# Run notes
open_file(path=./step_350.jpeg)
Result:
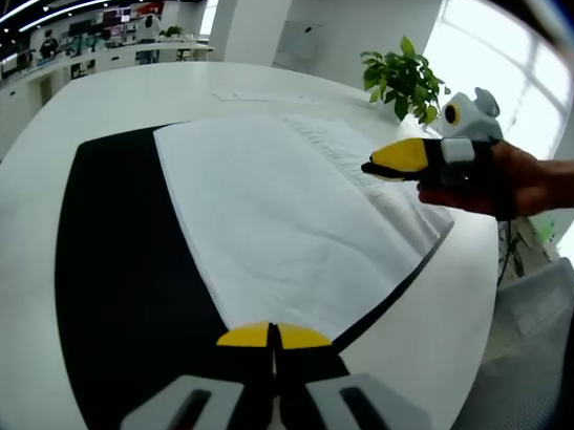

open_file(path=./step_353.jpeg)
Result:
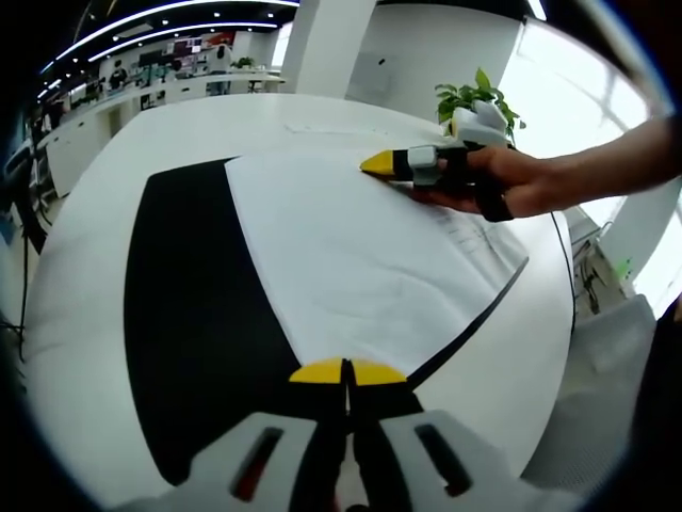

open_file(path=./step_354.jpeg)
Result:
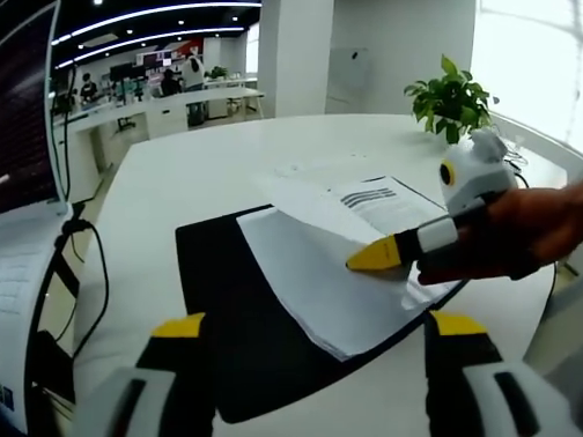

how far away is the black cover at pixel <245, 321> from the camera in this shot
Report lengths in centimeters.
25.6
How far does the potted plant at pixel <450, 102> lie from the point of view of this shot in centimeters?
71.2
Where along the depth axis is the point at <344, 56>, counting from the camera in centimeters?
293.4
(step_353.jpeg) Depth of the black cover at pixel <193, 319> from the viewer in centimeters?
11.4
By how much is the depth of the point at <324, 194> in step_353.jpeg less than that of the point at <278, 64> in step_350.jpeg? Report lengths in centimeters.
280.7
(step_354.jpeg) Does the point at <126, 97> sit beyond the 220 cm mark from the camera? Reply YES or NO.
YES.
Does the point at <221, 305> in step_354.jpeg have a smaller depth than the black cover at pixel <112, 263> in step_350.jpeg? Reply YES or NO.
NO.
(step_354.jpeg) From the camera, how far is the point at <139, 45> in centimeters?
459.8
